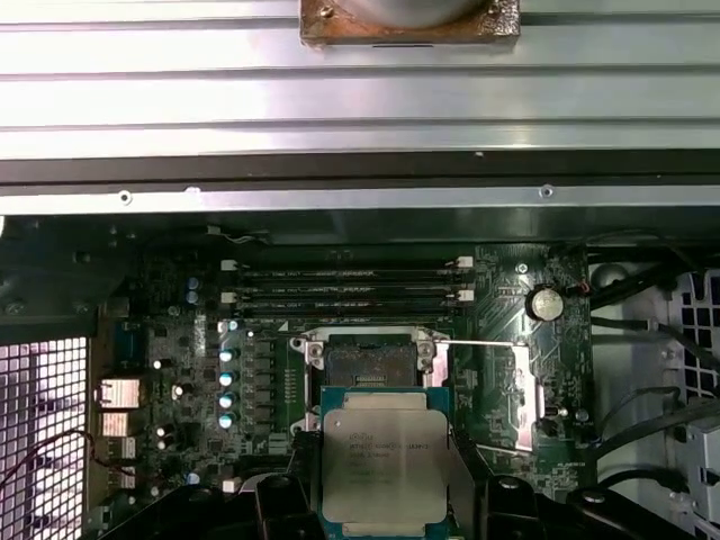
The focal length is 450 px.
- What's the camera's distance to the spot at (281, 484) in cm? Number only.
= 10.8
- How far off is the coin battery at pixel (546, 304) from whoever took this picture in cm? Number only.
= 28.2
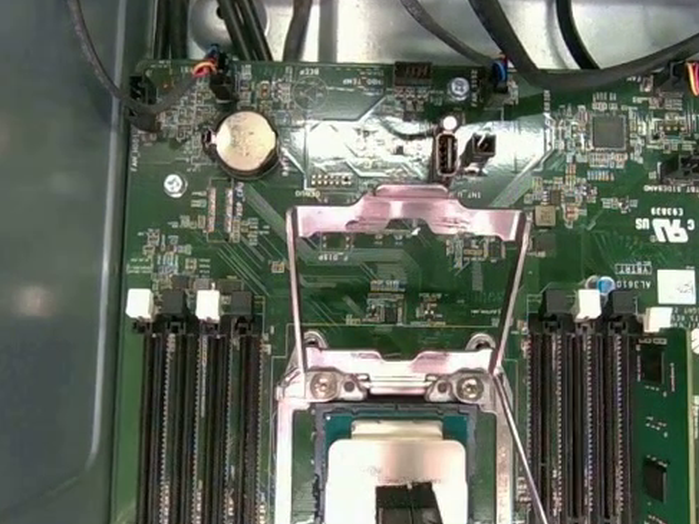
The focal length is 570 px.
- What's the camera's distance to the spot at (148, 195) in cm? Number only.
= 19.3
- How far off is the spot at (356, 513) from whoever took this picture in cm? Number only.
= 17.1
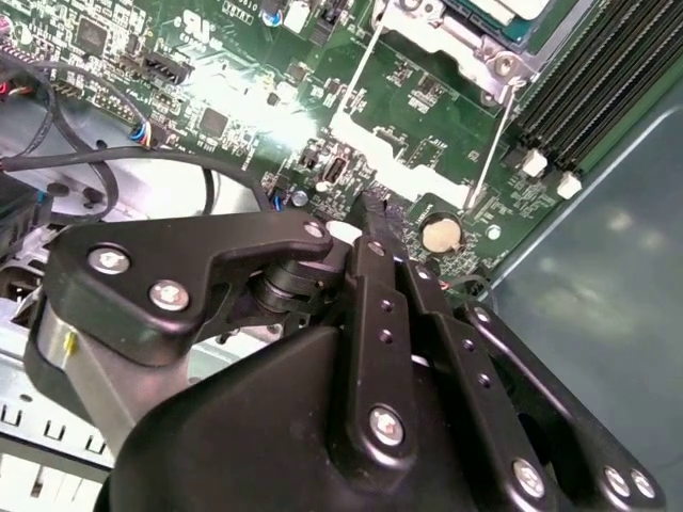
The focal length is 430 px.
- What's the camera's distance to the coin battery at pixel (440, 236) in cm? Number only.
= 21.5
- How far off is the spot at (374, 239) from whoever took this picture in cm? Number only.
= 12.7
